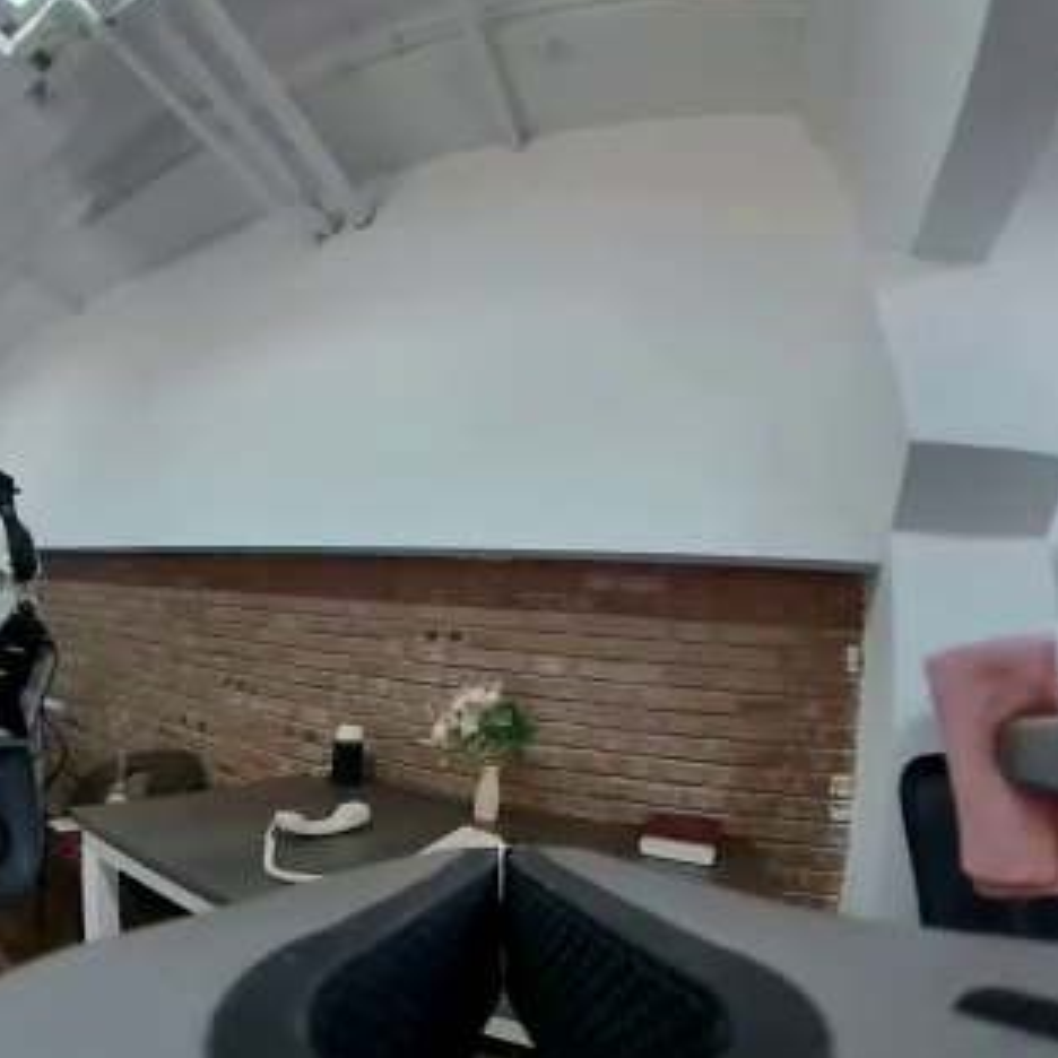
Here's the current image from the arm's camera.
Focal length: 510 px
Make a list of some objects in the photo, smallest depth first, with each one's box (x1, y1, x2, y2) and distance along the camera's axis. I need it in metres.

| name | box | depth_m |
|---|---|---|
| red book | [638, 814, 726, 868] | 0.978 |
| flower bouquet in vase | [427, 682, 532, 824] | 1.170 |

